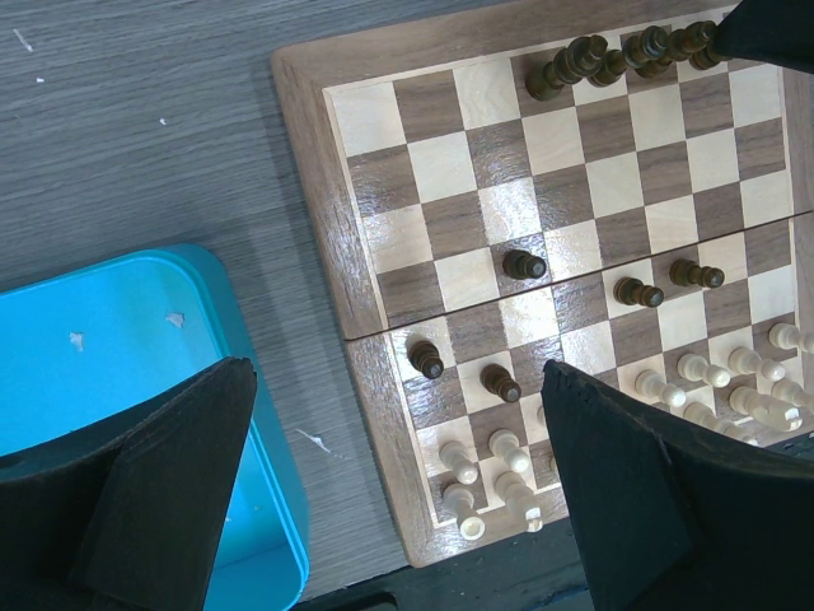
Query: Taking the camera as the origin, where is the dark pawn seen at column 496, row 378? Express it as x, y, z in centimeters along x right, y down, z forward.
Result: (4.8, 3.8, 26.9)
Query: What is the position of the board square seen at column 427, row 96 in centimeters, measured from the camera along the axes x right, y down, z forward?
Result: (1.0, -10.3, 24.3)
